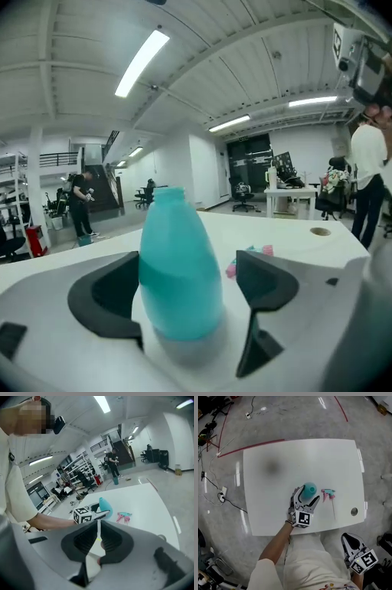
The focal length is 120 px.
| estimated depth of the spot at pixel 273,178 (metres) | 1.29 |
| the spot at pixel 184,240 distance from lens (metres) | 0.06 |
| camera distance difference the spot at pixel 242,110 vs the spot at pixel 110,251 (metres) | 2.50 |
| camera range to the spot at pixel 168,226 (metres) | 0.06 |
